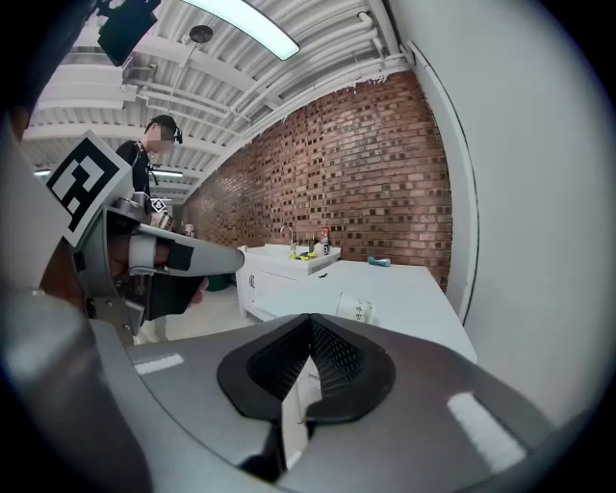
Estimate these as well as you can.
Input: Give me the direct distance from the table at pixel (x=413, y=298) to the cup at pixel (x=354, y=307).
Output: ~0.281 meters
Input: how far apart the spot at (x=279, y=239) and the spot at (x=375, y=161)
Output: I get 1.266 meters.
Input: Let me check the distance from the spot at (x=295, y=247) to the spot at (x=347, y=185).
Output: Approximately 0.789 meters.
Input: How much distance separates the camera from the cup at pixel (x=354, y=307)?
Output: 0.309 meters, roughly.
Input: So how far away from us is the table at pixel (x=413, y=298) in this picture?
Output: About 0.422 meters.
